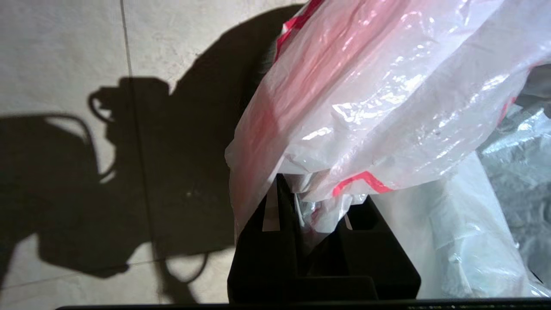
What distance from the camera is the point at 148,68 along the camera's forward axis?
0.348 m

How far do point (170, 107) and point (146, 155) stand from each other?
0.229 feet

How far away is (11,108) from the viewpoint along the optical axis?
0.311m

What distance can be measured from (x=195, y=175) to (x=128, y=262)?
0.488 ft

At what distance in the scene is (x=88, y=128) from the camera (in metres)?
0.337

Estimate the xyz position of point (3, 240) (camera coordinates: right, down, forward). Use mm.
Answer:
(-313, 94, 318)

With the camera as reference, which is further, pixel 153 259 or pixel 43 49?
pixel 153 259

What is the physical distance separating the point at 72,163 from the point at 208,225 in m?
0.190

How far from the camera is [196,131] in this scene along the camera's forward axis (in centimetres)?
38.3

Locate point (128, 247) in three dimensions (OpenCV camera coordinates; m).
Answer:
(-0.197, 0.119, 0.371)

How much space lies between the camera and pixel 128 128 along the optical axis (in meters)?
0.350

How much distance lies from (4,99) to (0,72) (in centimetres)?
2.9

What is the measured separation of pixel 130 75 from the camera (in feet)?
1.126

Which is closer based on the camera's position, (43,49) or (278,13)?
(43,49)

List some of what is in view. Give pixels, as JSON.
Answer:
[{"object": "new bag", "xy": [366, 94]}]

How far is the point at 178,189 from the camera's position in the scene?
387 millimetres

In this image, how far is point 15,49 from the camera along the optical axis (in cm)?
30.4
